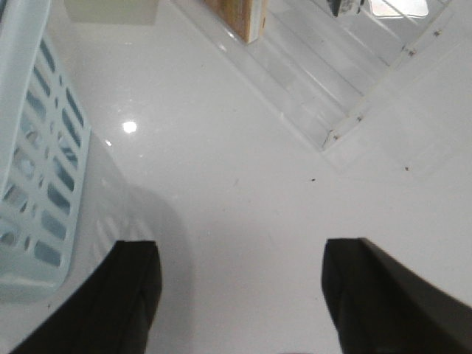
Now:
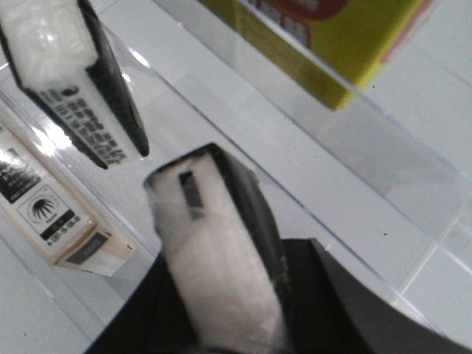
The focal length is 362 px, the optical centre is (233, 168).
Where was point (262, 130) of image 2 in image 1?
out of view
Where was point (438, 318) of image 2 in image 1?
[438, 90]
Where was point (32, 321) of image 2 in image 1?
[201, 64]
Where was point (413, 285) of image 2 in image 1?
[424, 72]
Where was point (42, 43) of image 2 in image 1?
out of view
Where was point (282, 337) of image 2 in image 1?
out of view
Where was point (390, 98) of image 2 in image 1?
out of view
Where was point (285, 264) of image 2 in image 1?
on the gripper
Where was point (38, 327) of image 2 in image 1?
[205, 67]
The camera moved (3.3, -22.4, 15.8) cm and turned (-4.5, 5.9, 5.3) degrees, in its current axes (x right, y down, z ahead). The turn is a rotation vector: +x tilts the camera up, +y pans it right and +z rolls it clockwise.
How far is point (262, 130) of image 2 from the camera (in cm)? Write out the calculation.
Match in image 1: out of view, so can't triangulate
Depth ~ 26.4 cm
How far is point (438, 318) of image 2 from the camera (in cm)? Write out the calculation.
Match in image 1: (438, 90)
Lens distortion: small
Without the rotation = (438, 90) rotated by (4.5, -5.9, -5.3) degrees = (386, 48)
Disparity in y = 48 - 318 = -270 px
Pixels from centre = 48 - 168 = -120 px
Depth = (focal length * move down - pixels from centre * move ahead) / disparity = (362 * (-22.4) - (-120) * 15.8) / (-270) = (-8108.8 - (-1896)) / (-270) = -6212.8 / (-270) = 23.0 cm
